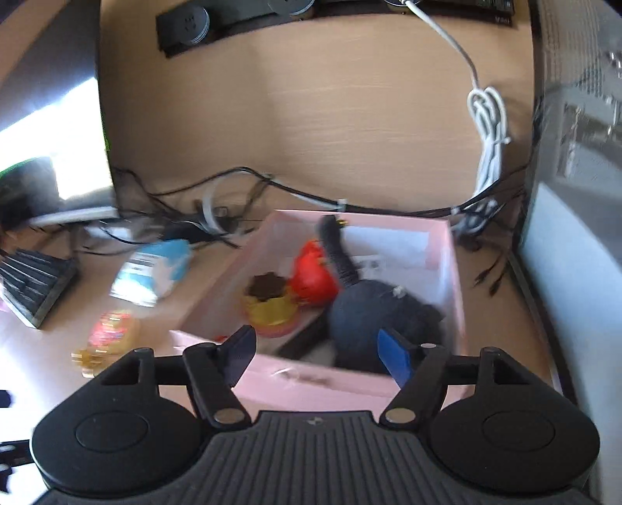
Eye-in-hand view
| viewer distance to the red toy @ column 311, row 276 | 25.5 cm. |
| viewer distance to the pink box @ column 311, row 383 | 14.5 cm. |
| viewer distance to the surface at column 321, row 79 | 31.8 cm. |
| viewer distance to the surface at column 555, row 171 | 19.2 cm. |
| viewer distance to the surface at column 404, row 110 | 31.3 cm. |
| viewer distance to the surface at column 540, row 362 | 19.2 cm. |
